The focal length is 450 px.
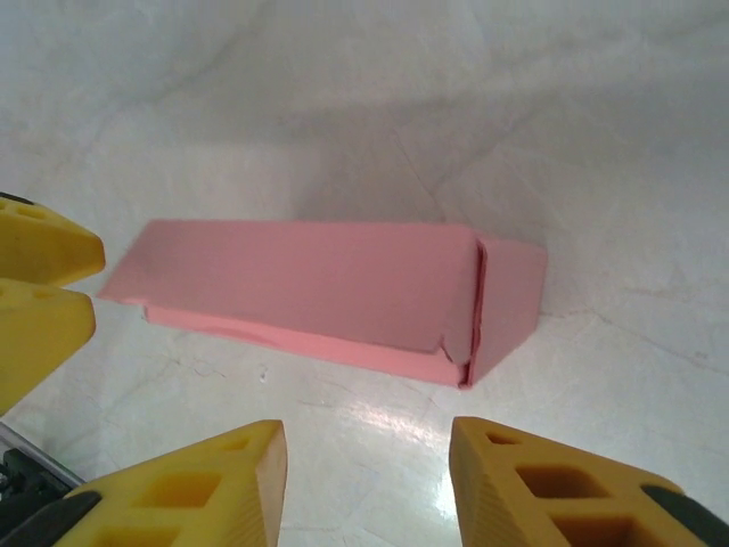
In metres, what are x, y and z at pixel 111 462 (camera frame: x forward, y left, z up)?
(0.400, 0.224, -0.169)

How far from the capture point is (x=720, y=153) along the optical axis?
0.175m

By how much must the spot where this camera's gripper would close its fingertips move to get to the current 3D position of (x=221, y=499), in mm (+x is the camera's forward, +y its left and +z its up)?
(-31, 21, 4)

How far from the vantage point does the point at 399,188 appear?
9.67 inches

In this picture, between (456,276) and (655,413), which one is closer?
(456,276)

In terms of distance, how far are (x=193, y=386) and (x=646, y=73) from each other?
336mm

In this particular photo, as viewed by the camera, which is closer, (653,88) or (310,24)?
(653,88)

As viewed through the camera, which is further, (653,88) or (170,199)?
(170,199)

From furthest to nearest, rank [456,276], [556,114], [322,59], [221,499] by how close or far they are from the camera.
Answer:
[322,59]
[556,114]
[456,276]
[221,499]

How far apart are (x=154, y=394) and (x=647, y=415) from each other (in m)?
0.341

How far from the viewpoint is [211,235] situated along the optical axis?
6.46 inches

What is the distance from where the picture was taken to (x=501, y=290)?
0.460 feet

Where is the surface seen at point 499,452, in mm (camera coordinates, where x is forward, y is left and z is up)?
(73, -23, -29)

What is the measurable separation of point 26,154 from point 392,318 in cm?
51.4

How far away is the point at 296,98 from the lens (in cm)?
28.0

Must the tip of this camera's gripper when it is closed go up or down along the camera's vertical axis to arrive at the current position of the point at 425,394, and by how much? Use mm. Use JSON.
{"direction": "down", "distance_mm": 30}

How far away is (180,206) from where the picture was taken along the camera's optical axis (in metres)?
0.339

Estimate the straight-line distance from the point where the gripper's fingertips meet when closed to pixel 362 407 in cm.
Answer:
17.5

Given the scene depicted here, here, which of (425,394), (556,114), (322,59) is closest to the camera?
(556,114)

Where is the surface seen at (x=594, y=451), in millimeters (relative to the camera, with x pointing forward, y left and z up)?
(201, -106, -80)

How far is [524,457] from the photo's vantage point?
0.072m

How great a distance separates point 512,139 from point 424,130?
0.047 m

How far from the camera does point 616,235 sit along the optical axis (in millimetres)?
194

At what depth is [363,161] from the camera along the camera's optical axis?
25.7 cm

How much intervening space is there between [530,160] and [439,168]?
4.5 centimetres

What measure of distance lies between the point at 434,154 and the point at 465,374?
144 mm

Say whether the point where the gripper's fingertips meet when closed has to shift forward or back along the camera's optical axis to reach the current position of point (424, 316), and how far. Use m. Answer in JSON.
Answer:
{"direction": "forward", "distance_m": 0.017}
